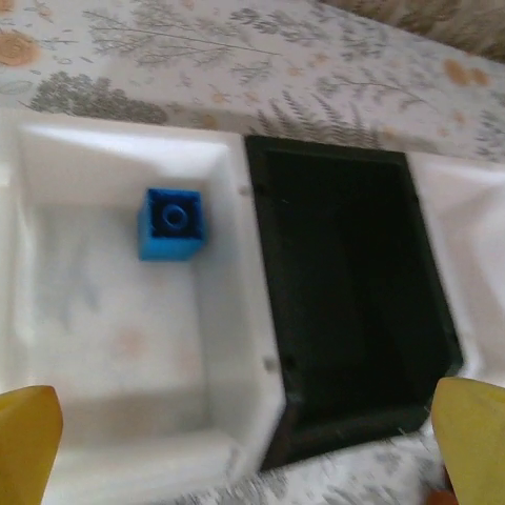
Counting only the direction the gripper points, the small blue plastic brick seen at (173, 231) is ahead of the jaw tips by 14.7 centimeters.
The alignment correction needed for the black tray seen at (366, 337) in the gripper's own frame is 9.1 centimeters right and 11.4 centimeters down.
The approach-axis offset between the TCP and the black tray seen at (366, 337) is 17.3 centimeters.
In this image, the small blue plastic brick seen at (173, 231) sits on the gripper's left.
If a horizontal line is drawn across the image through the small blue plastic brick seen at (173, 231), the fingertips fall below it.
